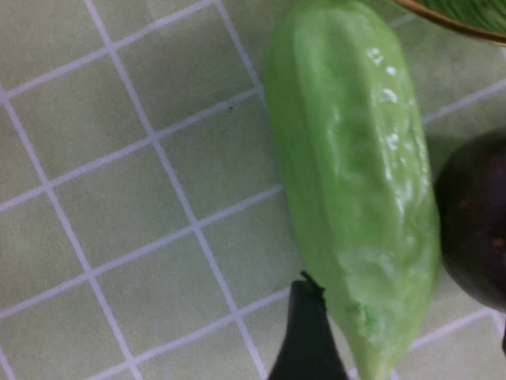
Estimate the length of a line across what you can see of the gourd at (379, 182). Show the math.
True size ≈ 4.6 cm
Edges: (287, 202), (431, 172)
Size in the image = √((431 - 287)² + (202 - 172)²) = 147 px
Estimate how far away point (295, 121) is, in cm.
14.5
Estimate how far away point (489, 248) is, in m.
0.141
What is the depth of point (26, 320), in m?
0.189
